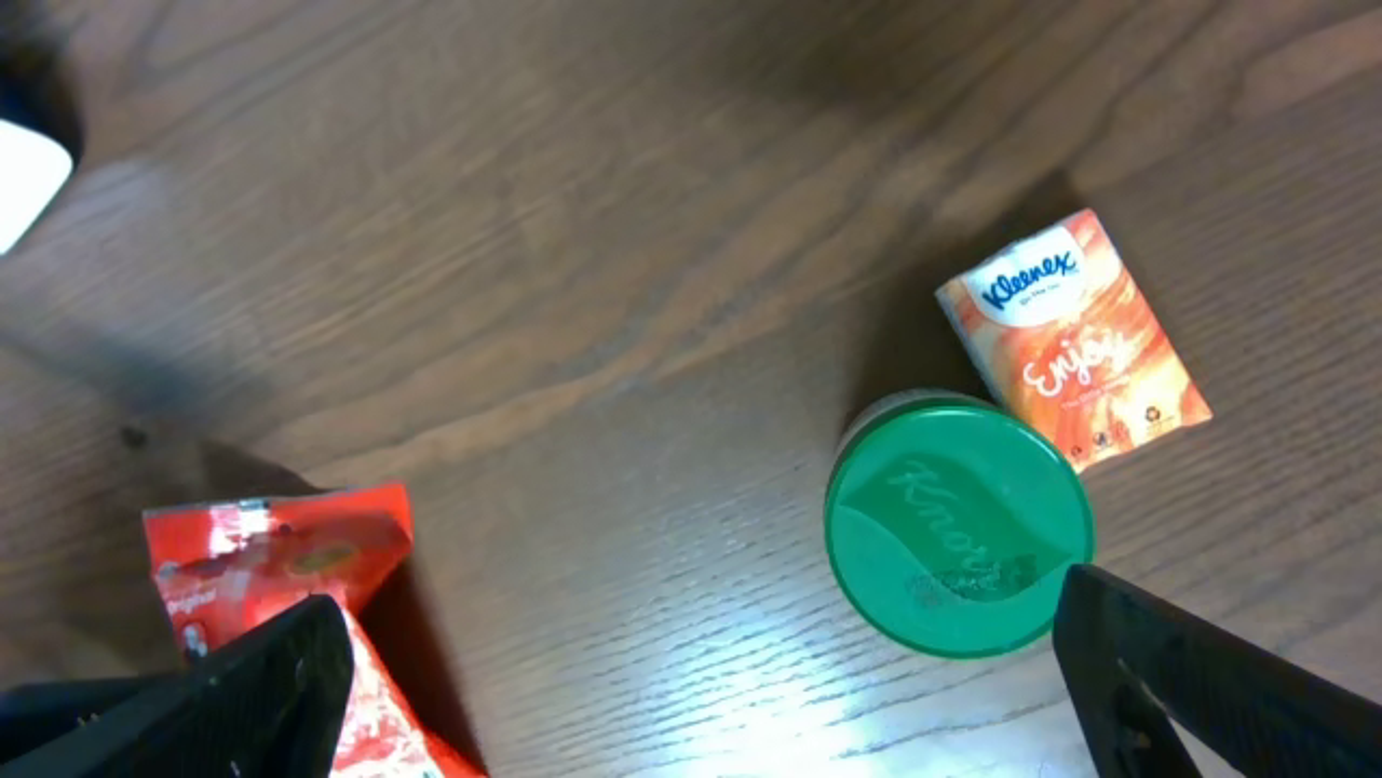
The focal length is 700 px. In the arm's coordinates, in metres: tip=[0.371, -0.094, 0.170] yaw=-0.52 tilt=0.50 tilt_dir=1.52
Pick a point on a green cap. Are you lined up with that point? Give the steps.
Green cap: at (957, 519)
Spot straight below the gripper: (799, 483)
Error right in the image ≈ 0.047 m
Error up in the image ≈ 0.003 m
Image right, in the arm's axes = (cos(yaw), sin(yaw)) = (cos(-0.52), sin(-0.52)) = (0.868, -0.497)
Image up, in the arm's axes = (-sin(yaw), cos(yaw)) = (0.497, 0.868)
Move = error right * image right + error up * image up = 0.047 * (0.868, -0.497) + 0.003 * (0.497, 0.868) = (0.042, -0.021) m
New position = tip + move = (0.371, -0.094) + (0.042, -0.021) = (0.413, -0.115) m
Distance to move = sqrt(0.042^2 + (-0.021)^2) = 0.047 m
Lined up (within 0.02 m)? 0.047 >= 0.02, so no
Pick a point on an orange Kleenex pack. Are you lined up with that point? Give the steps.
Orange Kleenex pack: at (1074, 336)
Spot straight below the gripper: (799, 483)
Error right in the image ≈ 0.088 m
Error up in the image ≈ 0.052 m
Image right, in the arm's axes = (cos(yaw), sin(yaw)) = (cos(-0.52), sin(-0.52)) = (0.868, -0.497)
Image up, in the arm's axes = (-sin(yaw), cos(yaw)) = (0.497, 0.868)
Move = error right * image right + error up * image up = 0.088 * (0.868, -0.497) + 0.052 * (0.497, 0.868) = (0.102, 0.001) m
New position = tip + move = (0.371, -0.094) + (0.102, 0.001) = (0.473, -0.093) m
Distance to move = sqrt(0.102^2 + 0.001^2) = 0.102 m
Lined up (within 0.02 m)? 0.102 >= 0.02, so no
